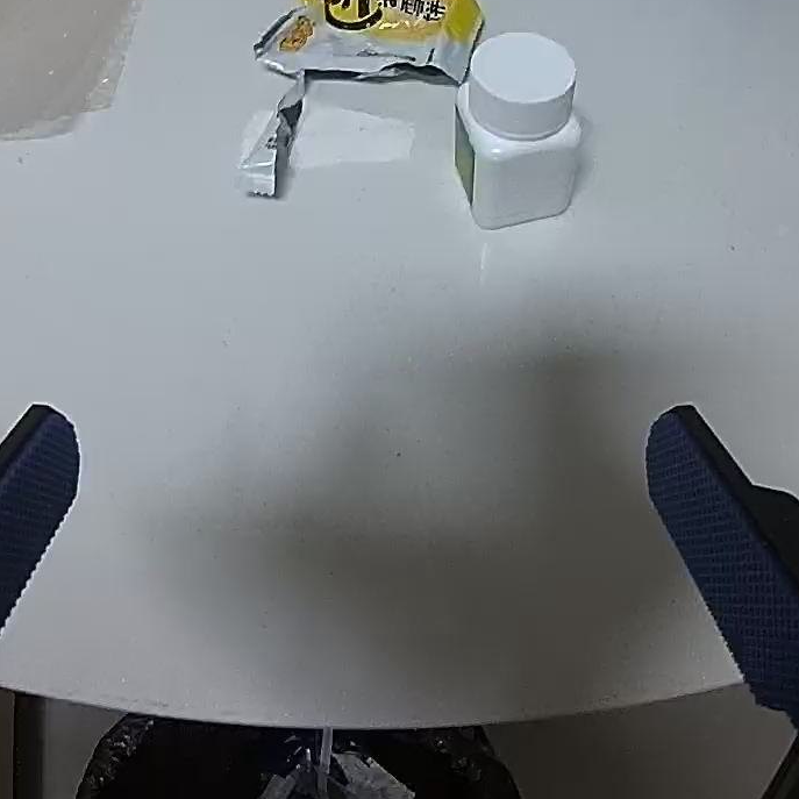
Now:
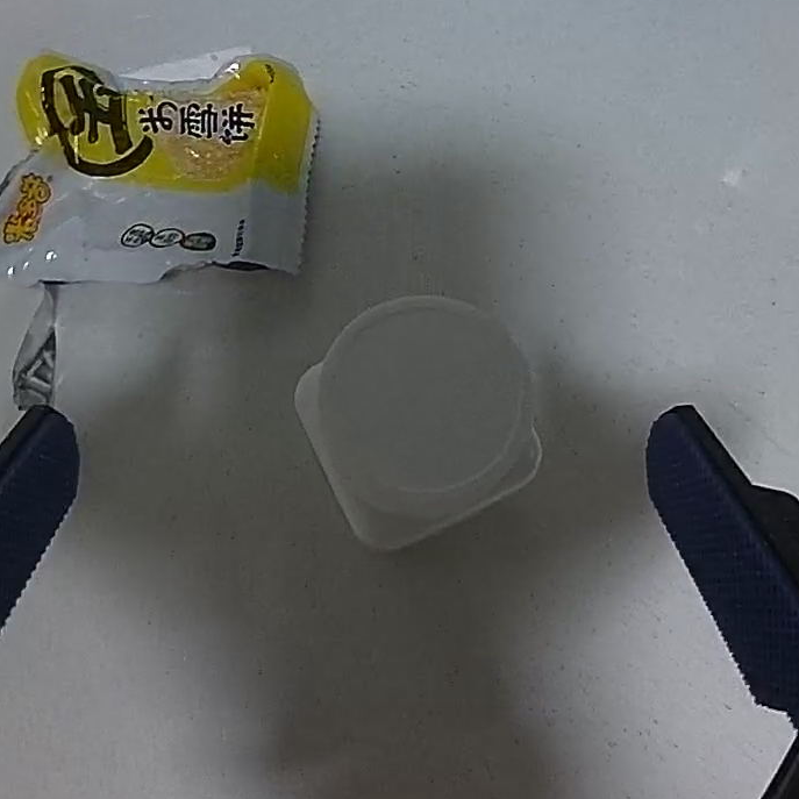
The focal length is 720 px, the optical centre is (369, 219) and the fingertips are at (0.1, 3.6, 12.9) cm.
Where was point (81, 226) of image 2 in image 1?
[331, 47]
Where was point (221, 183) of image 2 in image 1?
[420, 37]
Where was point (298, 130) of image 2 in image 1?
[470, 19]
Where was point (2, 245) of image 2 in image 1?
[279, 50]
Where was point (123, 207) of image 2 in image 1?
[358, 43]
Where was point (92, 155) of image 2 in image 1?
[342, 16]
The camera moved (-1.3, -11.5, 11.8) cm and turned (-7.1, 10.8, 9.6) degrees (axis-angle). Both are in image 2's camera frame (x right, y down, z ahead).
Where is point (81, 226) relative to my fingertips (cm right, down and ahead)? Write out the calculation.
Match in image 1: (331, 47)
Lens distortion: noticeable, but triangulation still works here
Without the rotation = (331, 47) rotated by (7.1, -10.8, -9.6) degrees = (150, -37)
Parallax in y = -37 - 226 = -263 px
Pixels from centre = -37 - 219 = -256 px
Depth = (focal length * move down - pixels from centre * move ahead) / parallax = (720 * (-11.5) - (-256) * 11.8) / (-263) = (-8280 - (-3020.8)) / (-263) = -5259.2 / (-263) = 20.0 cm
Right of the camera ~ -8.5 cm
Down from the camera ~ 0.2 cm
From the fingertips = (right, down, depth) - fingertips = (-8.5, 0.2, 20.0) - (0.1, 3.6, 12.9) = (-8.6, -3.4, 7.1) cm
Between the fingers? no
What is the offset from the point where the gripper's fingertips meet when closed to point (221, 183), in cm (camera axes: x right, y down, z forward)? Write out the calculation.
Match in image 1: (420, 37)
Lens distortion: small
Without the rotation = (420, 37) rotated by (7.1, -10.8, -9.6) degrees = (243, -58)
Parallax in y = -58 - 183 = -241 px
Pixels from centre = -58 - 219 = -277 px
Depth = (focal length * move down - pixels from centre * move ahead) / parallax = (720 * (-11.5) - (-277) * 11.8) / (-241) = (-8280 - (-3268.6)) / (-241) = -5011.4 / (-241) = 20.8 cm
Right of the camera = (x - centre x) * depth / focal length = (221 - 369) * 20.8 / 720 = -4.3 cm
Down from the camera = (y - centre y) * depth / focal length = (183 - 219) * 20.8 / 720 = -1.0 cm
From the fingertips = (right, down, depth) - fingertips = (-4.3, -1.0, 20.8) - (0.1, 3.6, 12.9) = (-4.4, -4.6, 7.9) cm
Between the fingers? no
